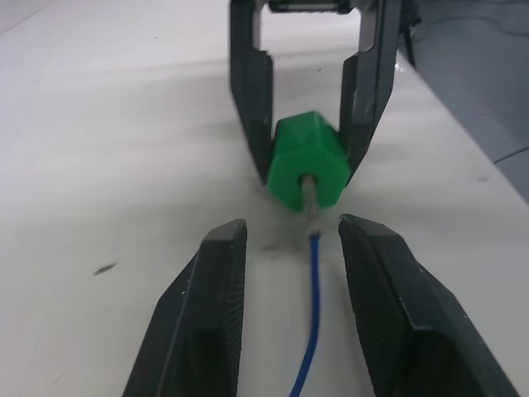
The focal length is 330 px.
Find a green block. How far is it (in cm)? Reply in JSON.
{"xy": [307, 148], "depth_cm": 10.8}
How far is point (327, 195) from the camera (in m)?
0.12
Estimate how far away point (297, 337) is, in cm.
9.6
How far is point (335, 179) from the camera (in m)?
0.11
